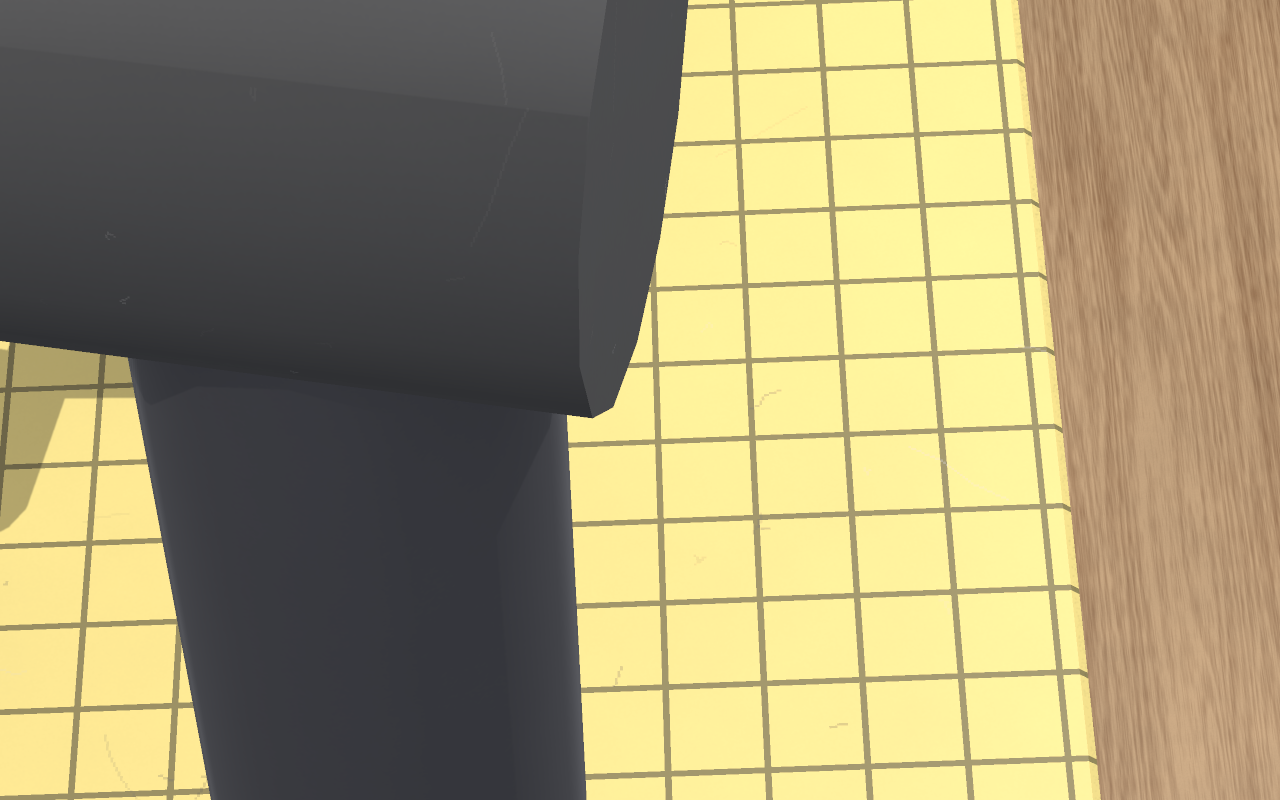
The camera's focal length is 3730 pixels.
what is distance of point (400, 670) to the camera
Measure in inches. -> 21.8 inches
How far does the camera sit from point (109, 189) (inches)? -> 18.4 inches
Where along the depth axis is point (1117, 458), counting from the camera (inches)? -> 74.3 inches
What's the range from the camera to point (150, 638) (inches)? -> 34.2 inches
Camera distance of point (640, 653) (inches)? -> 33.9 inches
